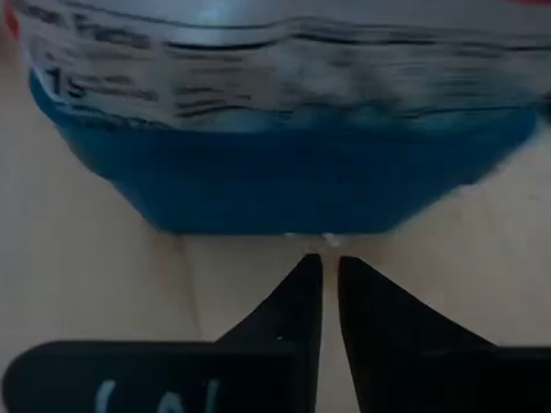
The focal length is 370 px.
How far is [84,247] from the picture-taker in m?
0.138

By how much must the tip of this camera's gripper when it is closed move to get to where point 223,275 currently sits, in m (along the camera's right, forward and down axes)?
(-0.036, 0.030, 0.005)

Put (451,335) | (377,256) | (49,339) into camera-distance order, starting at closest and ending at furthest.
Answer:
(451,335)
(49,339)
(377,256)

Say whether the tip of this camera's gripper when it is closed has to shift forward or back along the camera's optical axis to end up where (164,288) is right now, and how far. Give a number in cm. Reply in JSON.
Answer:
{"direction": "forward", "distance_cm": 2.5}

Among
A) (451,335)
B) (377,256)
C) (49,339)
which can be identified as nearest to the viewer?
(451,335)

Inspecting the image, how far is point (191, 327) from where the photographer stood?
0.128m

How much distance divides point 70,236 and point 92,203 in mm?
15

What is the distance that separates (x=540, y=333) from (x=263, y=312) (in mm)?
132

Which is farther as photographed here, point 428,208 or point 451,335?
point 428,208

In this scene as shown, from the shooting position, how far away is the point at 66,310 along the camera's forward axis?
0.418 feet

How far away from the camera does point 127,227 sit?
0.469ft

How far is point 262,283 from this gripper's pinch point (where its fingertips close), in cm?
3.8

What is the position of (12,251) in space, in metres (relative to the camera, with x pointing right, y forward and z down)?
(-0.091, 0.134, 0.016)

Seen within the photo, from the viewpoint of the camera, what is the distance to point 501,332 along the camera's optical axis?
0.138 metres

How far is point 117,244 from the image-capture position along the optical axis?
0.140m

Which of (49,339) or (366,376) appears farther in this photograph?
(49,339)

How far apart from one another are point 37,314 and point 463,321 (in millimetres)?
152

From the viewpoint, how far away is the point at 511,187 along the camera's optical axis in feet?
0.564

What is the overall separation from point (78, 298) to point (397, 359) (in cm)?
11.2

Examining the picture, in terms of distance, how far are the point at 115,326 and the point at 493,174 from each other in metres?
0.176

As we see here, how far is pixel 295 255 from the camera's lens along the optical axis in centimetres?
14.4

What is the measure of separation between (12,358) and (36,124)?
9.2 centimetres

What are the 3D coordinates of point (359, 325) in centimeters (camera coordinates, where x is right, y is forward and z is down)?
(1.9, 8.0, 2.6)

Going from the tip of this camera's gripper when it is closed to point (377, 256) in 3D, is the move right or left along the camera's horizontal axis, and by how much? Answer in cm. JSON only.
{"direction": "right", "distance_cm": 2.4}

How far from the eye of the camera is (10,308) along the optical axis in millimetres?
126

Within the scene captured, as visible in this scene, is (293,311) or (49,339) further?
(49,339)

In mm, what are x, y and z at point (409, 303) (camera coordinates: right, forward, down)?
(27, 72, 19)
